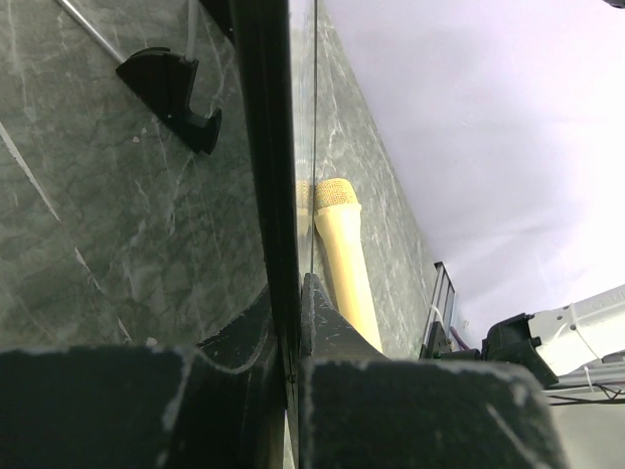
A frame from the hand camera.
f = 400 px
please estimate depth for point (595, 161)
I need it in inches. 25.4 inches.
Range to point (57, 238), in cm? 18.2 centimeters.
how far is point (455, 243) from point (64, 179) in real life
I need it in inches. 27.9 inches.
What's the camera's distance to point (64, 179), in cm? 19.4 centimeters.
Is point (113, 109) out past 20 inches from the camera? No.
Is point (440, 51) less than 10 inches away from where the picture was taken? No.
